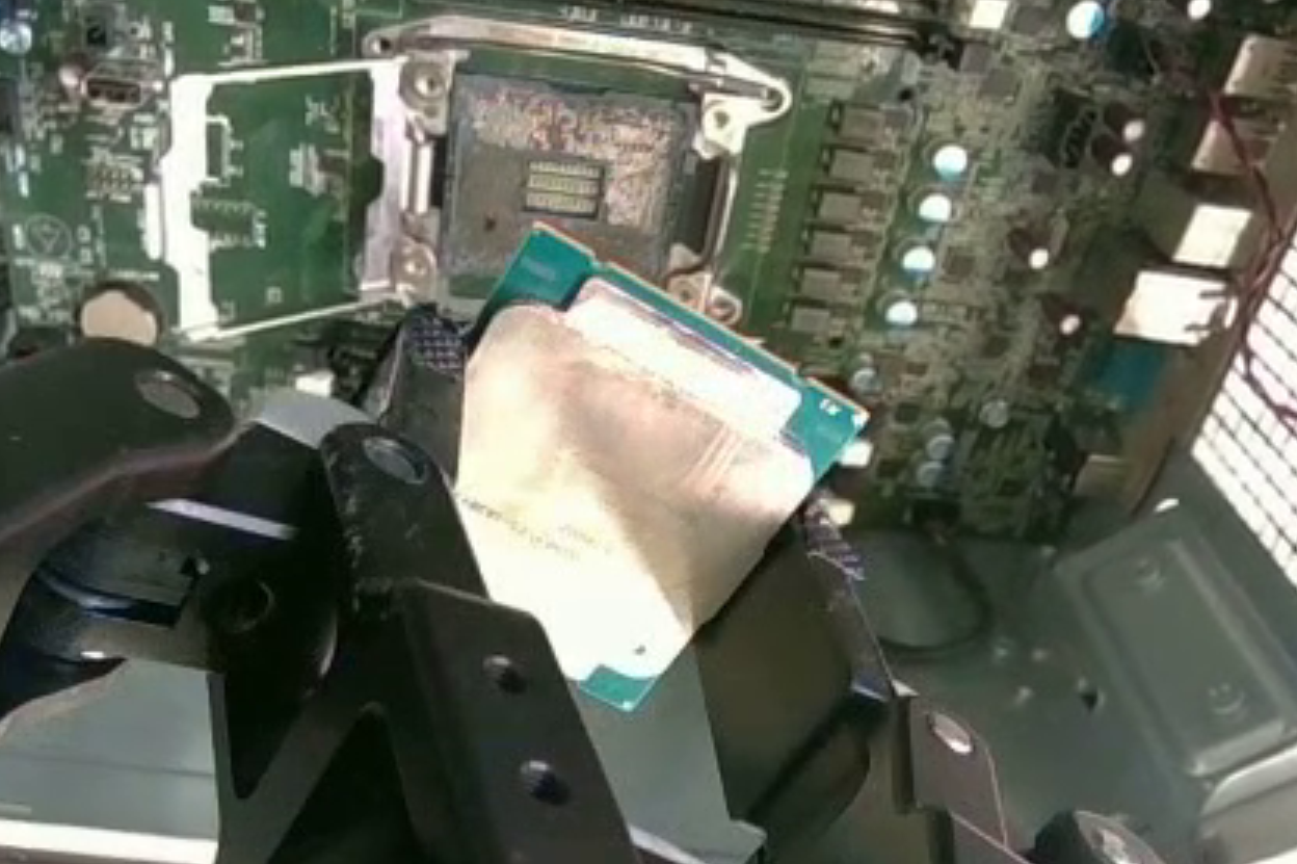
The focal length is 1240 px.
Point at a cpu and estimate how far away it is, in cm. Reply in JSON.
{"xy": [634, 491], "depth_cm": 14.2}
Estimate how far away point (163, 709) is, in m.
0.272
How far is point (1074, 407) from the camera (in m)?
0.342
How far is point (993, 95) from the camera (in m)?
0.295
